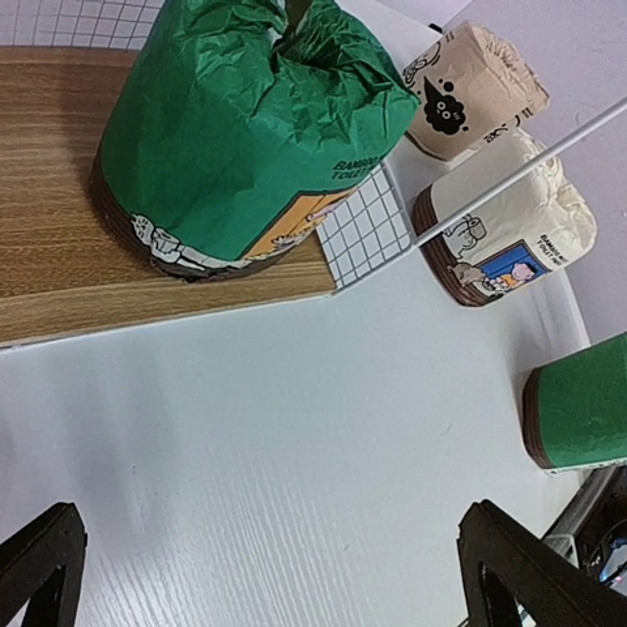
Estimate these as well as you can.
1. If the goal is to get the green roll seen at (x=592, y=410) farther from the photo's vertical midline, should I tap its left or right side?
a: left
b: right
a
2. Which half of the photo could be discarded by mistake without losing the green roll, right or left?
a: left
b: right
a
